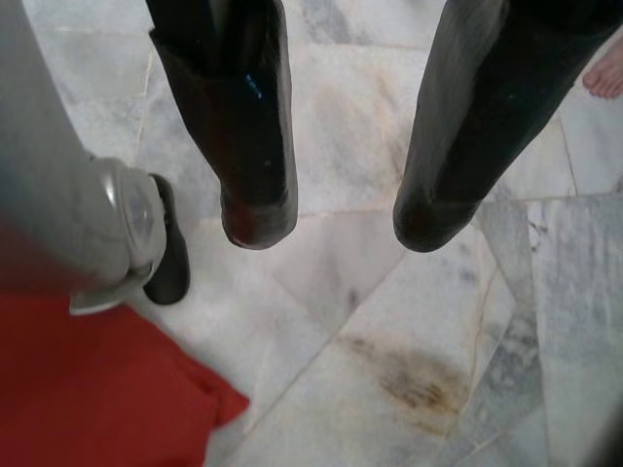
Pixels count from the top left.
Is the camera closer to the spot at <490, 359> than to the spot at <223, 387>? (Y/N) N
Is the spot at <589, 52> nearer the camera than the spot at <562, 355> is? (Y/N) Y
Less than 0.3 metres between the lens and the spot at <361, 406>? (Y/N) N
